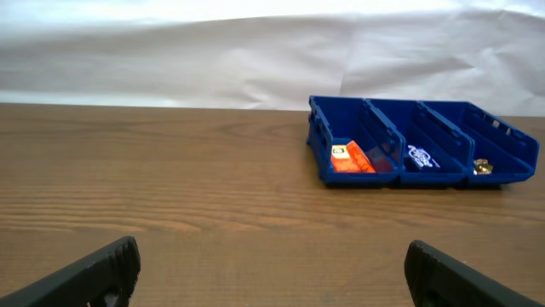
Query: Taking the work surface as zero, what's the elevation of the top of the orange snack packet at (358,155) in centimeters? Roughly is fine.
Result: 4 cm
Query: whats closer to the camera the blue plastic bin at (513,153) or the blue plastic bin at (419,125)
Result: the blue plastic bin at (513,153)
